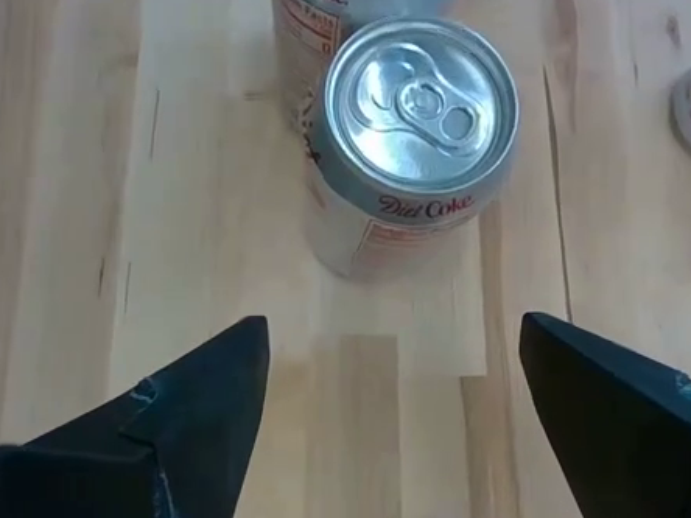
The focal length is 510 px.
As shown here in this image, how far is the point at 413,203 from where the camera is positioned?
13.5cm

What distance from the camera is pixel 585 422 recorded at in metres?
0.087

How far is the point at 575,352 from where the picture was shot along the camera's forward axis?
0.089 metres

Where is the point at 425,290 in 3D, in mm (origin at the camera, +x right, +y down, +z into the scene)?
(41, 16, 254)

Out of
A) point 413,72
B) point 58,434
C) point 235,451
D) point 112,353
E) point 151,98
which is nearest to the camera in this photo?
point 58,434

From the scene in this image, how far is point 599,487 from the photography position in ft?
0.275

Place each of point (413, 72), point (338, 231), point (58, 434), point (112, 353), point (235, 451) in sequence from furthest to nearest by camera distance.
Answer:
point (112, 353) → point (338, 231) → point (413, 72) → point (235, 451) → point (58, 434)

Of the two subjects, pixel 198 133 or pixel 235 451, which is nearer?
pixel 235 451

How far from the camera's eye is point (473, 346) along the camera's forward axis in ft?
0.823

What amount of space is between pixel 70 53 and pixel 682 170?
34.0 cm

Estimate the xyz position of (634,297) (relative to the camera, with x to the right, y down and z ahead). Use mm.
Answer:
(154, 21, 262)

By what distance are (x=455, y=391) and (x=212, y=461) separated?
0.623 ft

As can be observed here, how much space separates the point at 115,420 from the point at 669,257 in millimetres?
291

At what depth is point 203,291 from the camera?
0.246m

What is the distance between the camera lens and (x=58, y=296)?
0.790ft

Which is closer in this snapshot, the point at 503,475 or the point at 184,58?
the point at 503,475

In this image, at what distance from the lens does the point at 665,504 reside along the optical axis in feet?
0.224

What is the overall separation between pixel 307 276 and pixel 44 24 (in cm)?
19.2

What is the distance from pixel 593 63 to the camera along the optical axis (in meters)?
0.288

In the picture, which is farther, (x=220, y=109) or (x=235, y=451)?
(x=220, y=109)

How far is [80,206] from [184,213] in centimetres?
5.0

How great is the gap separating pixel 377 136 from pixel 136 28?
200 millimetres

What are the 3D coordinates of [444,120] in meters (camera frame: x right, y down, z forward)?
(0.028, -0.039, 0.141)
